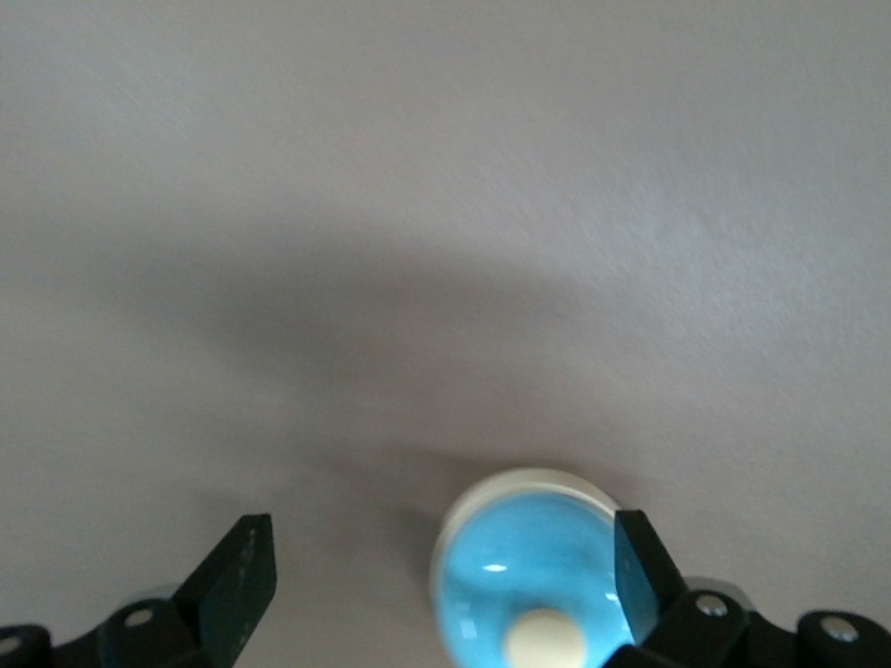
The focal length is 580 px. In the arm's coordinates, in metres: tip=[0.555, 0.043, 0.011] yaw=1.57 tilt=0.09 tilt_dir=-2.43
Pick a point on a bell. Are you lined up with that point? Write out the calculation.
Bell: pixel (526, 579)
Where the gripper would land: (443, 522)
Offset right in the image ≈ 0.023 m
Offset up in the image ≈ -0.009 m
Image right, in the arm's axes = (cos(yaw), sin(yaw)) = (cos(1.57), sin(1.57)) = (0.001, 1.000)
Image up, in the arm's axes = (-sin(yaw), cos(yaw)) = (-1.000, 0.001)
Move = offset right × image right + offset up × image up = 0.023 × (0.001, 1.000) + (-0.009) × (-1.000, 0.001) = (0.009, 0.023) m
Goal = tip + move = (0.555, 0.043) + (0.009, 0.023) = (0.564, 0.066) m
Length of the move = √(0.009² + 0.023²) = 0.025 m
Lined up (within 0.02 m)? 0.025 ≥ 0.02, so no
